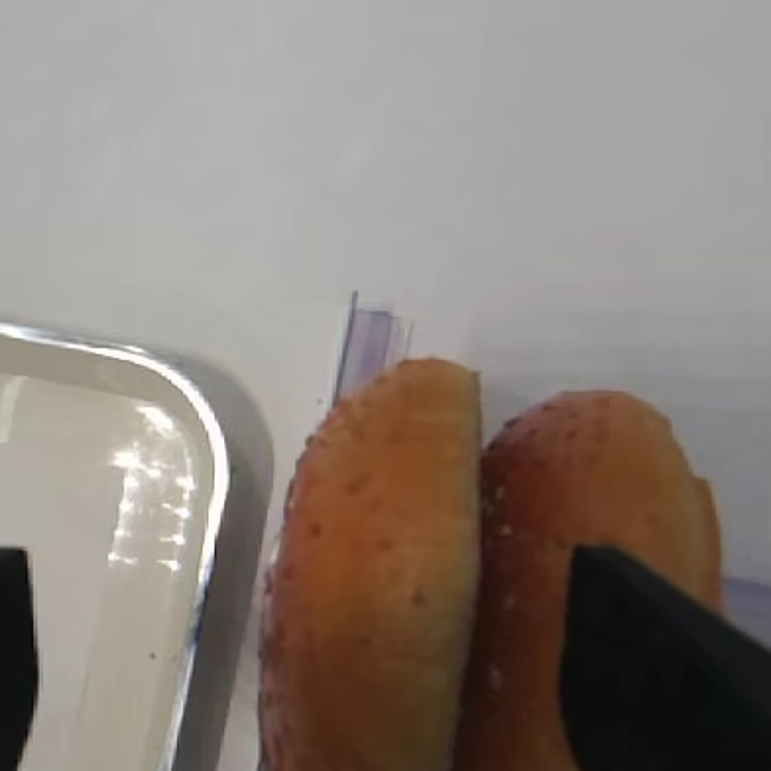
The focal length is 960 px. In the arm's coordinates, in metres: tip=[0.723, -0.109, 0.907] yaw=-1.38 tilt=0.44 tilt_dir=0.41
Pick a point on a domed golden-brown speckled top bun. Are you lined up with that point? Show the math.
Domed golden-brown speckled top bun: at (376, 571)
Going straight down, the gripper lands at: (306, 594)
Gap right in the picture ≈ 0.010 m
Gap up in the picture ≈ 0.004 m
Picture right, in the arm's axes = (cos(yaw), sin(yaw)) = (cos(-1.38), sin(-1.38)) = (0.190, -0.982)
Picture up, in the arm's axes = (-sin(yaw), cos(yaw)) = (0.982, 0.190)
Move = gap right × picture right + gap up × picture up = 0.010 × (0.190, -0.982) + 0.004 × (0.982, 0.190) = (0.006, -0.009) m
Goal = tip + move = (0.723, -0.109) + (0.006, -0.009) = (0.729, -0.118) m
Length of the move = √(0.006² + (-0.009)²) = 0.011 m
Lined up (within 0.02 m)? 0.011 < 0.02, so yes
